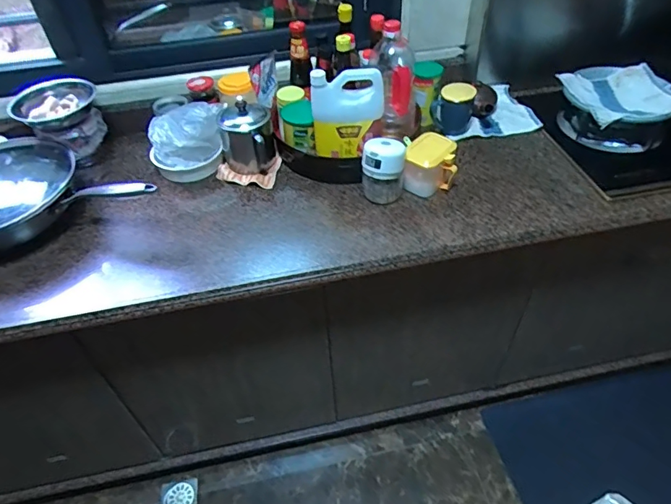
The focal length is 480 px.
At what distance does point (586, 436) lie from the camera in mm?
1489

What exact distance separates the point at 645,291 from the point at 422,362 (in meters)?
0.69

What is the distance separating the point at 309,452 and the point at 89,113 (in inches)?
43.52

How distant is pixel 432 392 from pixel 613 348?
0.61 m

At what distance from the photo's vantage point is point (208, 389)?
1.26 meters

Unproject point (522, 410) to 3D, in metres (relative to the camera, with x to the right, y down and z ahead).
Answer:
(0.604, 0.509, 1.555)

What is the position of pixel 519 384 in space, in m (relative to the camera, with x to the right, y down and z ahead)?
(0.574, 0.411, 1.503)

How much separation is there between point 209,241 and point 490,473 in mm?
1039

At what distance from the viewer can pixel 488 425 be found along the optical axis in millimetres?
1539

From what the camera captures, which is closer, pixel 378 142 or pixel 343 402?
pixel 378 142

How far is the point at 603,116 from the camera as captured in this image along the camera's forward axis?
107.8 centimetres

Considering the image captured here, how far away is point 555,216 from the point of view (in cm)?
98.8

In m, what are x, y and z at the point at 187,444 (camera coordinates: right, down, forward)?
(-0.444, 0.576, 1.443)

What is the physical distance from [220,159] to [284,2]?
2.078 feet

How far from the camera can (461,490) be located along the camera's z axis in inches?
53.38

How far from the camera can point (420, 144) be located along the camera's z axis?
102.5 cm

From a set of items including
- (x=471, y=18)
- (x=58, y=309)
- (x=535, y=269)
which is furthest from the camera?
(x=471, y=18)

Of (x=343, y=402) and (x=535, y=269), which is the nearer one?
(x=535, y=269)

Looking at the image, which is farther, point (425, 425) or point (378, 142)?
point (425, 425)

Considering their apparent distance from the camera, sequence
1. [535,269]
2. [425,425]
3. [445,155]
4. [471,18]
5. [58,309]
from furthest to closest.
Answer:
[425,425] > [471,18] > [535,269] > [445,155] > [58,309]

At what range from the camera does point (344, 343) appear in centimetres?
117.5

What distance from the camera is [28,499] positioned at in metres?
1.36

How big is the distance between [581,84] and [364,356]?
87.2 centimetres
